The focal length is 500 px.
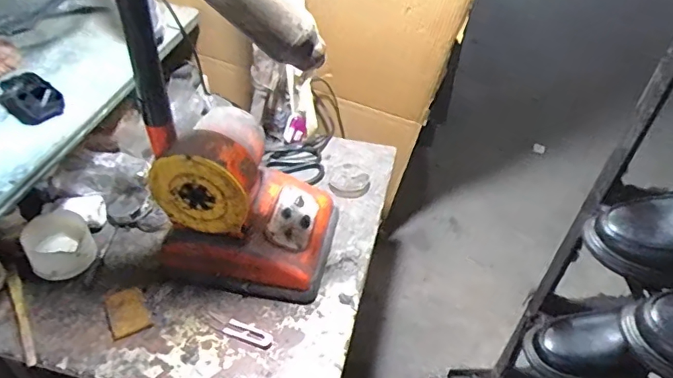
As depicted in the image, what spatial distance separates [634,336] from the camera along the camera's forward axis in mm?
432

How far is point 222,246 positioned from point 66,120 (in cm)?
40.5

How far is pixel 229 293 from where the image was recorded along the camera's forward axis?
720 mm

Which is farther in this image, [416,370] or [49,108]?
[416,370]

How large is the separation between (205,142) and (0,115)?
12.41 inches

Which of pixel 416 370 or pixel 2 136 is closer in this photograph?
pixel 2 136

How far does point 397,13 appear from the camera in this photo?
894 mm

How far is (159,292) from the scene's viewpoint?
0.714m

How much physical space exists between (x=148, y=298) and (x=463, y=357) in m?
0.691

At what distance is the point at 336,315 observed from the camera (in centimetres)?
70.2

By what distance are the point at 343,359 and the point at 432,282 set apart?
0.599 metres

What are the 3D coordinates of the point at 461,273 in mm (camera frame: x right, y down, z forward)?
(314, 212, 1248)

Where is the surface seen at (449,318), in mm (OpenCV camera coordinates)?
(262, 300, 1144)

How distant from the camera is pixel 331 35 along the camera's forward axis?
93.7cm

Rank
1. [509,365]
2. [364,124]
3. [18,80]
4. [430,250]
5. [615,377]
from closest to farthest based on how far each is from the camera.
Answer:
[615,377], [18,80], [509,365], [364,124], [430,250]

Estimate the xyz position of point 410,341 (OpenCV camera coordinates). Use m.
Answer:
(0.160, 0.332, 1.080)

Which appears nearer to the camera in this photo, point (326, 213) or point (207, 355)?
point (207, 355)

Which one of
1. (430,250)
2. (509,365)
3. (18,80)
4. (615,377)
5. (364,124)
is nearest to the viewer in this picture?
(615,377)

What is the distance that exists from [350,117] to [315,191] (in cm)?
29.1

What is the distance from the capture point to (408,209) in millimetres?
1417

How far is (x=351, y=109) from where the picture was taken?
1043 millimetres

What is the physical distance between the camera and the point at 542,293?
0.719 metres

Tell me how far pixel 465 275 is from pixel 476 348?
0.657 ft
